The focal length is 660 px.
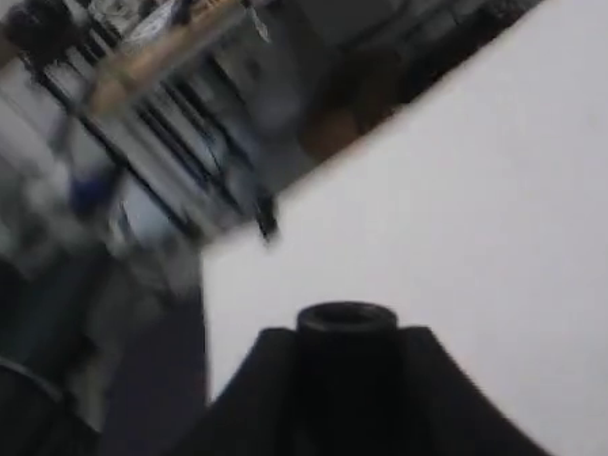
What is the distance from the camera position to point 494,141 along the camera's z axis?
1.646ft

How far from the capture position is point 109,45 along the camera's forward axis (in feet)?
8.11

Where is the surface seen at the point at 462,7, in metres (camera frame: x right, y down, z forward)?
(0.592, -0.826, 2.426)

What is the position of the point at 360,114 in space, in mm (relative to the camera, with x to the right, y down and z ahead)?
(159, -322, 1864)

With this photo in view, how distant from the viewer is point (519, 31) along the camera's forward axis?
591 mm

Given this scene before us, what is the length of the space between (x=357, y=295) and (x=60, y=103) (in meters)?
2.36

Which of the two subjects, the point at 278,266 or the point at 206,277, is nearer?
the point at 278,266

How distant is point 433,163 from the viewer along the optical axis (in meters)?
0.54

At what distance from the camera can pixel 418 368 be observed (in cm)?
10.0

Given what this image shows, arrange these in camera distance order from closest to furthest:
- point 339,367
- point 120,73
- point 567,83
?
point 339,367 < point 567,83 < point 120,73

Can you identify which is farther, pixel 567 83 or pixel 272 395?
pixel 567 83

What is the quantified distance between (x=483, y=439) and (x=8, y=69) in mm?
3795

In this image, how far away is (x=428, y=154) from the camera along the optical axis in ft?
1.82

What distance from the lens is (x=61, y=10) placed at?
2.49 meters

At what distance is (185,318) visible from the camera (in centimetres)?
62.4

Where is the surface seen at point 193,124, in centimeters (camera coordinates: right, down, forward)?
(-48.3, -45.5, 292.6)

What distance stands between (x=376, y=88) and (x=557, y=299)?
5.438ft

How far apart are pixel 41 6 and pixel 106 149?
56.5 centimetres

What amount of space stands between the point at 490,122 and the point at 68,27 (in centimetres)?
232.5

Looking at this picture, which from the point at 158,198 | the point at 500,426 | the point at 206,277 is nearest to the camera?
the point at 500,426

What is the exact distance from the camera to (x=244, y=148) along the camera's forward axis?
9.732ft

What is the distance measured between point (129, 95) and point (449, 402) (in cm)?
175.1

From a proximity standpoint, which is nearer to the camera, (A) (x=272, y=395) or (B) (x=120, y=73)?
(A) (x=272, y=395)
